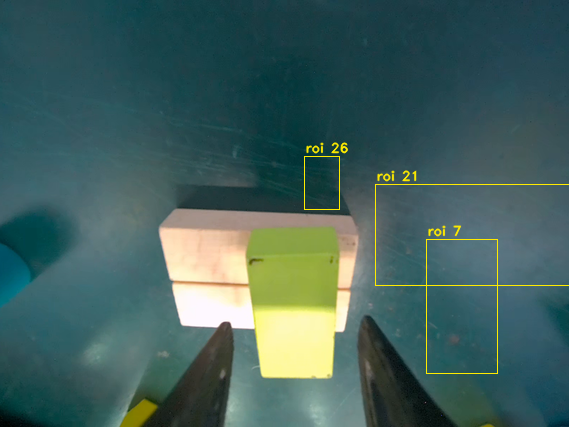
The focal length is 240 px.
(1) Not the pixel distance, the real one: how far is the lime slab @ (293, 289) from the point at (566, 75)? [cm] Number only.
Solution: 11.1
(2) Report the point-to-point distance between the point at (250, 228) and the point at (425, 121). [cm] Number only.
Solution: 7.2
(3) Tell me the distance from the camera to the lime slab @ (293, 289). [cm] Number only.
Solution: 8.0
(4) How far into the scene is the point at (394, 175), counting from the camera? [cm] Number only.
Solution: 9.2
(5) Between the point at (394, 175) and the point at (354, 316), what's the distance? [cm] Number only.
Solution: 7.4
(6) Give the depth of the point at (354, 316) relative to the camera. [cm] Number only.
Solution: 12.8
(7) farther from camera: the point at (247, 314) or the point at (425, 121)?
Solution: point at (247, 314)
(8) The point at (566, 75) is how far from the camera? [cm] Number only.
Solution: 7.3
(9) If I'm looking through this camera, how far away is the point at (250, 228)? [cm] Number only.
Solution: 8.9
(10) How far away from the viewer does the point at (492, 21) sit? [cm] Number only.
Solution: 6.8
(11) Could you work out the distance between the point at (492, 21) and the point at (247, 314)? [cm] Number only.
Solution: 13.0
